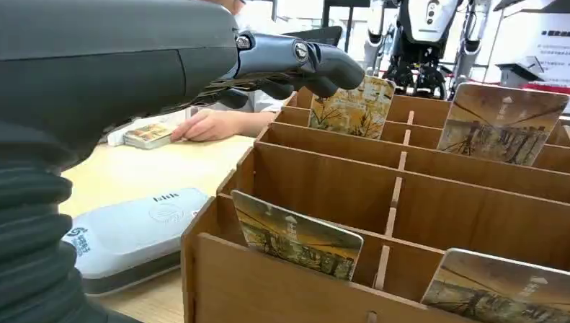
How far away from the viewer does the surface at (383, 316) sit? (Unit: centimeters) 13.1 cm
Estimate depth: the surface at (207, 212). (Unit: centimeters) 17.3 cm
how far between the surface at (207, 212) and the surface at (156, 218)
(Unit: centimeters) 9.5 cm
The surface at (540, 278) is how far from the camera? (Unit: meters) 0.093 m
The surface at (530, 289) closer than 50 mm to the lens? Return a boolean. false
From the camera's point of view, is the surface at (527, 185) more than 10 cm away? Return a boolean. true
